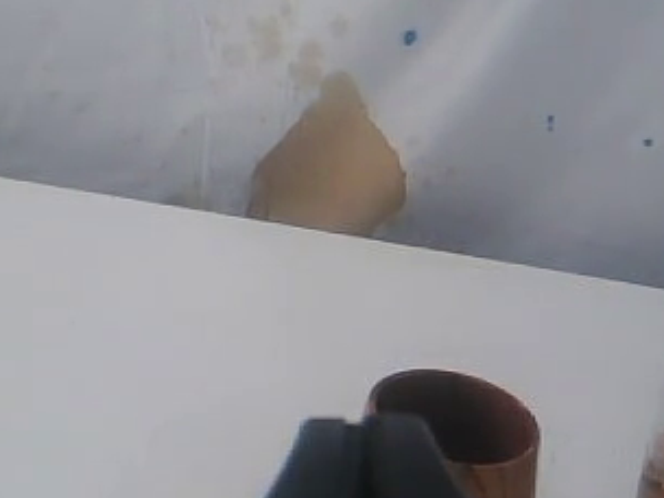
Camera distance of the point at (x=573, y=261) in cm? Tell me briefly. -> Looks like 80.3 cm.
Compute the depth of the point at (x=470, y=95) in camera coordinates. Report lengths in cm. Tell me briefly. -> Around 76.0 cm.
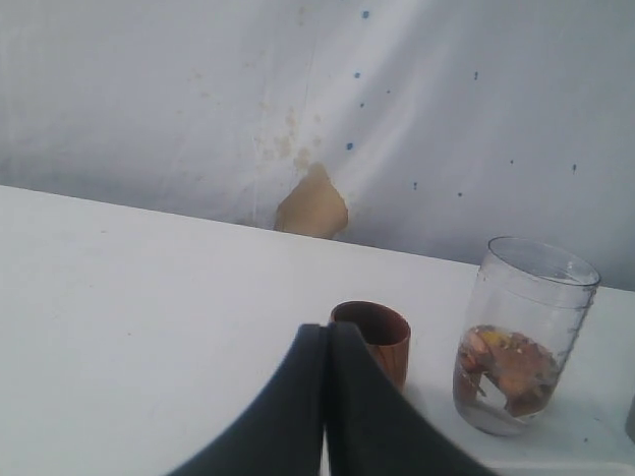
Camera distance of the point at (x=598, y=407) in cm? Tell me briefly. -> Looks like 48.5 cm.
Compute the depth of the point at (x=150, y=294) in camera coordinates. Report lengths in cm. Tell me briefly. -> Around 53.9 cm.
